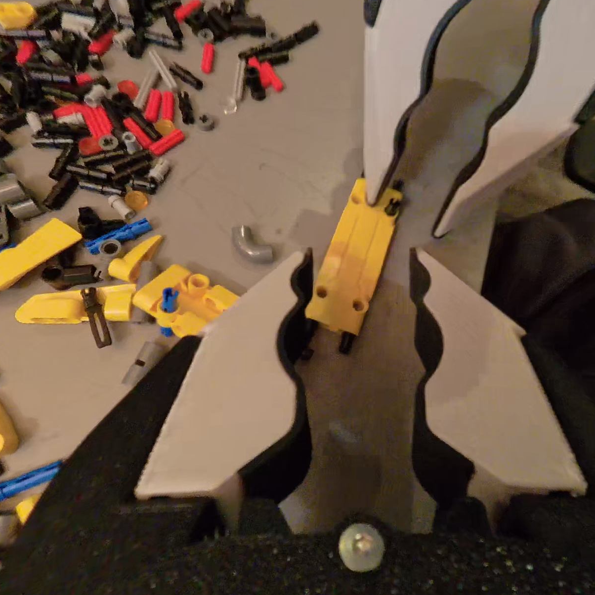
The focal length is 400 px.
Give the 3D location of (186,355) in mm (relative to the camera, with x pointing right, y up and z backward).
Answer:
(-23, -13, -93)

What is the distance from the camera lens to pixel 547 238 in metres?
0.273

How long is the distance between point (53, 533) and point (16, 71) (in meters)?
0.201

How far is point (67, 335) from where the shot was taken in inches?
6.40

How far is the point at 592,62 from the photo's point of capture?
101mm

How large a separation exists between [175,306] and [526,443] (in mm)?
121

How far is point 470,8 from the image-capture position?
0.776ft

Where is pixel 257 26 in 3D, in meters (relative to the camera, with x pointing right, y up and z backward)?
(-0.018, 0.139, -0.210)

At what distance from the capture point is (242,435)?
0.242 feet

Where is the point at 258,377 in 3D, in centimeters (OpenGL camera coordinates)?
(-0.7, -1.7, -8.5)

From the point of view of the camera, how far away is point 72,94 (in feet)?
0.614

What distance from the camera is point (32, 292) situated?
0.167 metres

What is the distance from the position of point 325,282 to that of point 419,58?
0.087 meters

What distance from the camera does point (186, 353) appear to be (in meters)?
0.094

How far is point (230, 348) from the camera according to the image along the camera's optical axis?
0.094m
